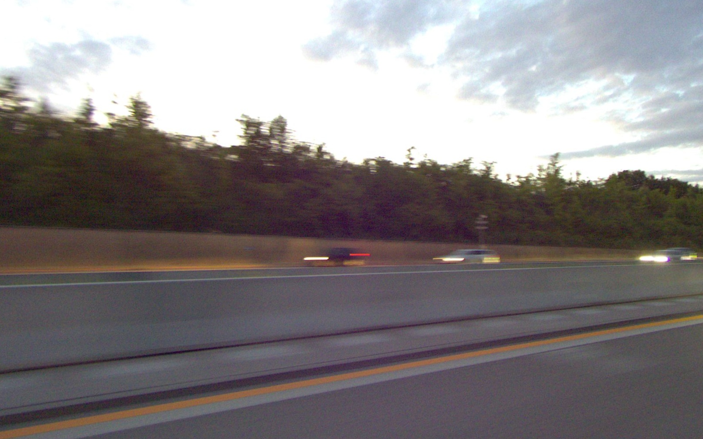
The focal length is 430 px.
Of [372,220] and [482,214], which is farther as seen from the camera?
[482,214]

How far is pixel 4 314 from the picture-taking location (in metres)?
4.49

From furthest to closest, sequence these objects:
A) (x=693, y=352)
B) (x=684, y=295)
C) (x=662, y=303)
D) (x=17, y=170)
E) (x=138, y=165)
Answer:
(x=138, y=165), (x=17, y=170), (x=684, y=295), (x=662, y=303), (x=693, y=352)

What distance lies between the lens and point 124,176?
35.0 metres

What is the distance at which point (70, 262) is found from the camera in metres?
28.7

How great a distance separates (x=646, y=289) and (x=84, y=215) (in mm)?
33408

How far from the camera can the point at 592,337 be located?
643 cm

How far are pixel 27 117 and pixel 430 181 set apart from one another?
4162 cm

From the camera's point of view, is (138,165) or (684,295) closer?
(684,295)

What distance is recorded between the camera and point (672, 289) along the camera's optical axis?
10940 mm

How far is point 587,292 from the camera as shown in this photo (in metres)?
9.26

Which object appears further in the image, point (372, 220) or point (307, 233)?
point (372, 220)

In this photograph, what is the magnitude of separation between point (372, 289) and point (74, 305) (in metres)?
3.86

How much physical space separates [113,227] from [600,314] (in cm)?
3233

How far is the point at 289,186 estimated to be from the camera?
136 feet

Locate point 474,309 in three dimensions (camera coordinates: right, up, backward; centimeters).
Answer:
(218, -154, -753)

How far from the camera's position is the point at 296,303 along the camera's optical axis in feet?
19.8

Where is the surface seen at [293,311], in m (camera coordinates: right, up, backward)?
(-0.81, -1.25, -6.03)

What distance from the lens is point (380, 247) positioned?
39.6 m

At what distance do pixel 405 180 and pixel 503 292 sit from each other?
4834cm

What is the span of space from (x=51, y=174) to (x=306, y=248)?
19047mm

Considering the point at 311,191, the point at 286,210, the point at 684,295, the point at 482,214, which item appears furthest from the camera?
the point at 482,214

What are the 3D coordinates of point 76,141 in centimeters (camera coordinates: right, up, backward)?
(-2076, 567, -3348)
